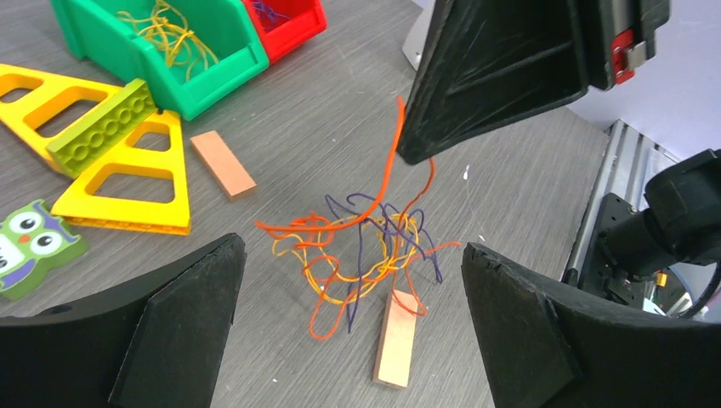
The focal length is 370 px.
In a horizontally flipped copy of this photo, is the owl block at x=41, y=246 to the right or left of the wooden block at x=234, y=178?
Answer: right
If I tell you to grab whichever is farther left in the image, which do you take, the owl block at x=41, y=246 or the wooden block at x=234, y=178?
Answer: the owl block
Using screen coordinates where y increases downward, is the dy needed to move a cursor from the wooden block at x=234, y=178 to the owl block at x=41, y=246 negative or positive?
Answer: positive
